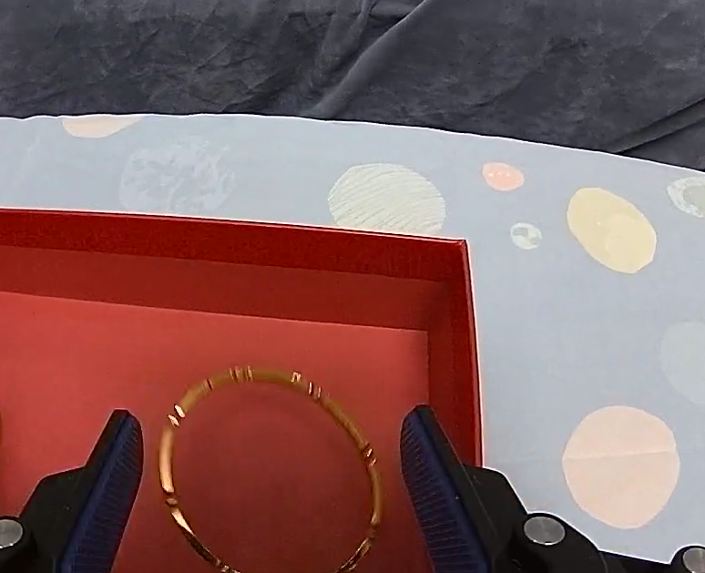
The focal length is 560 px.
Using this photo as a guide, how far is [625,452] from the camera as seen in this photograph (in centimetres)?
17.8

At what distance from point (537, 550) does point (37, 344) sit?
0.18m

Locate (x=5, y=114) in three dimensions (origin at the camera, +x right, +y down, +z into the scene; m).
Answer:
(-0.474, -0.242, 0.648)

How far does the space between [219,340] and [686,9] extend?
72.2 cm

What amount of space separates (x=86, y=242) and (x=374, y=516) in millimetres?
125

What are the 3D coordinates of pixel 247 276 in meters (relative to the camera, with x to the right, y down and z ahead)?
(-0.033, -0.003, 0.177)

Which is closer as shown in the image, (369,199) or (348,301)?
(348,301)

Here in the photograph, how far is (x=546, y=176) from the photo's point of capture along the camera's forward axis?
0.822ft

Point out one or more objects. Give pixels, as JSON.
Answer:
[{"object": "thin bangle", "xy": [178, 501]}]

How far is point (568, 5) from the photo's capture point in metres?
0.58

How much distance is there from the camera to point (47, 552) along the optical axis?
2.69 inches

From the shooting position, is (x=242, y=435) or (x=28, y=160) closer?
(x=242, y=435)

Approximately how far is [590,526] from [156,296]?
16.8 centimetres

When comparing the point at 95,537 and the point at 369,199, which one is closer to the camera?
the point at 95,537

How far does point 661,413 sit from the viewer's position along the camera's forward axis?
0.19 m

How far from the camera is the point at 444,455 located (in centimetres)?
10.0

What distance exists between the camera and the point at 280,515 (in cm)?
15.9

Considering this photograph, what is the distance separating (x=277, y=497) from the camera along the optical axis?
16.2cm
